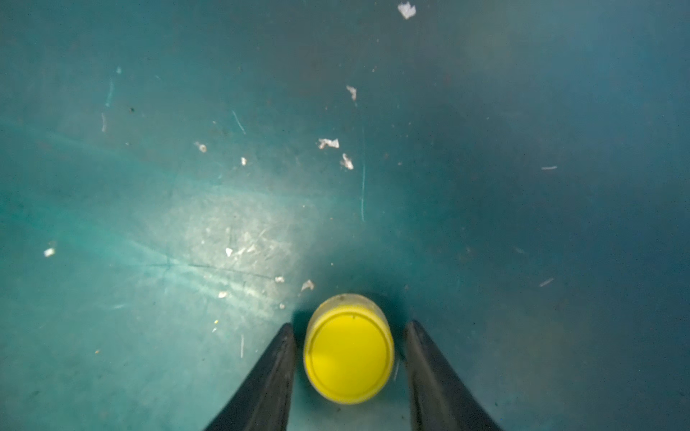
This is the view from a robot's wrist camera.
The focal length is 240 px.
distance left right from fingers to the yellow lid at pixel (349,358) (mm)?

1 millimetre right

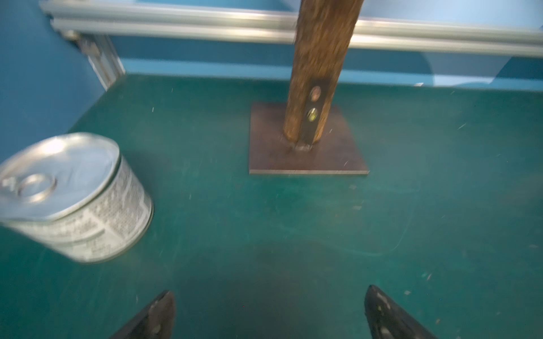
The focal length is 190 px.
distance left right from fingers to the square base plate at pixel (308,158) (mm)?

48 millimetres right

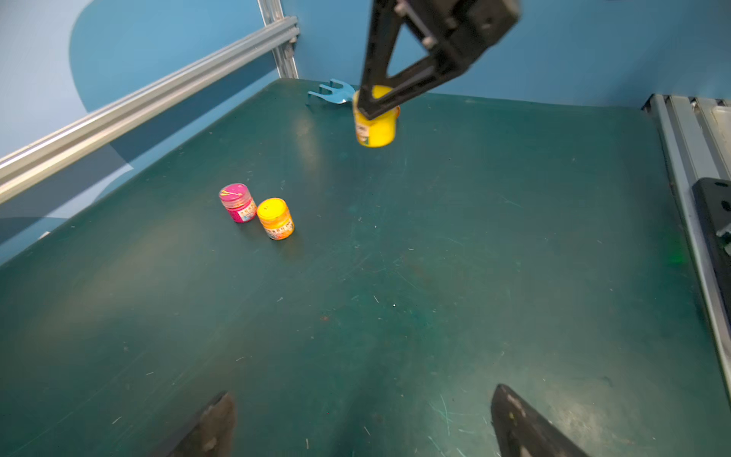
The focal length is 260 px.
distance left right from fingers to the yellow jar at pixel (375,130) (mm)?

12 millimetres right

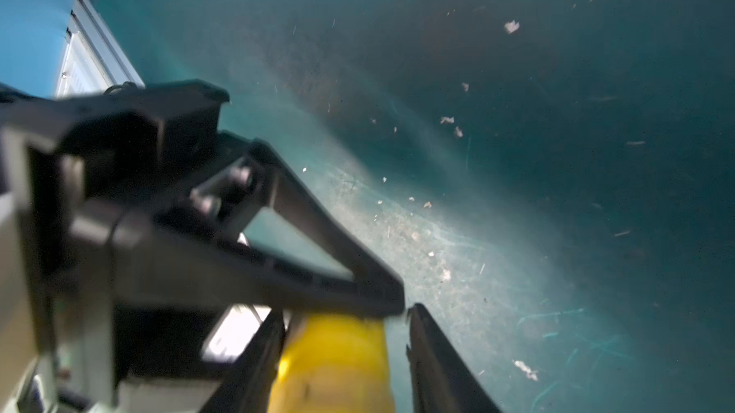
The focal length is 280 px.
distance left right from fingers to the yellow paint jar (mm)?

3 millimetres left

